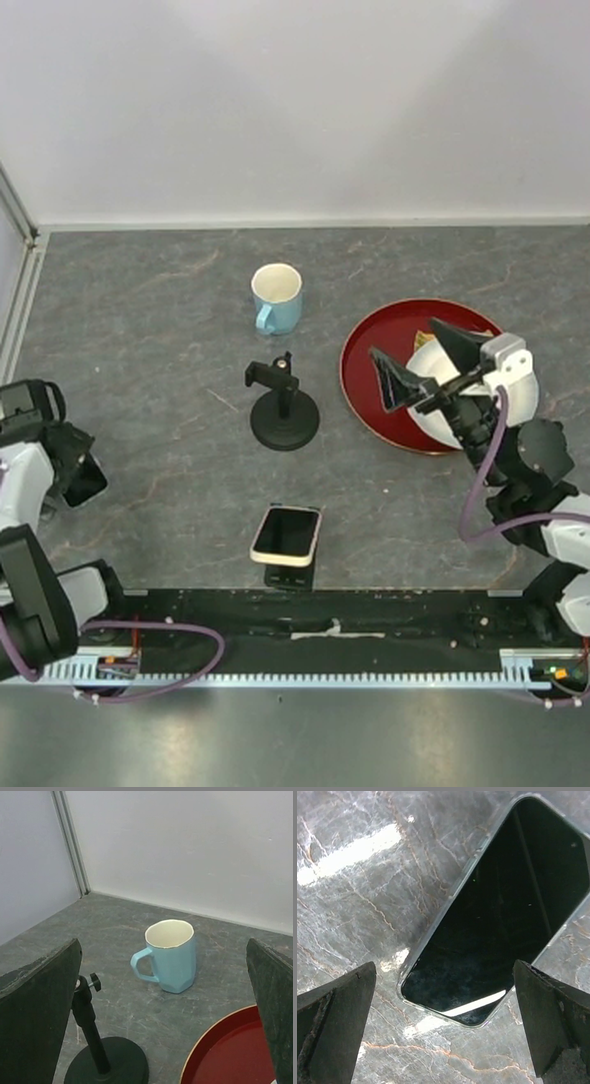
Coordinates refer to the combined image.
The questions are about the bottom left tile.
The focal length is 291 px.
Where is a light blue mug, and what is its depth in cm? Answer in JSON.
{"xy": [170, 954], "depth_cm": 45.3}
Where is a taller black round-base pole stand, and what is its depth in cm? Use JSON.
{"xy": [104, 1062], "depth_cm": 36.8}
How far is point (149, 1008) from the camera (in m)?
0.489
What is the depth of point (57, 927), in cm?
76.5
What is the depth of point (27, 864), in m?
0.820
